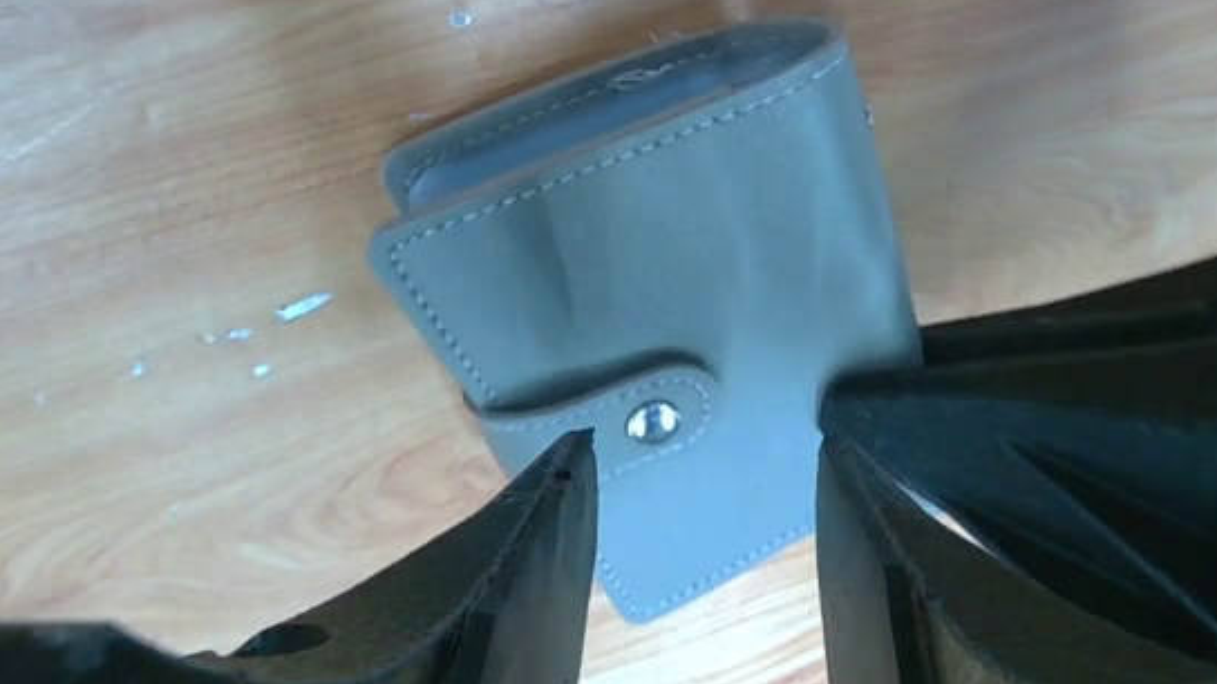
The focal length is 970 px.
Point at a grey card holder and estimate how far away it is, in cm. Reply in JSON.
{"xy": [634, 255], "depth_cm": 15.0}
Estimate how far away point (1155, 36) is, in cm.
20.4
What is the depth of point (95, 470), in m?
0.159
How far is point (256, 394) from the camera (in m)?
0.164
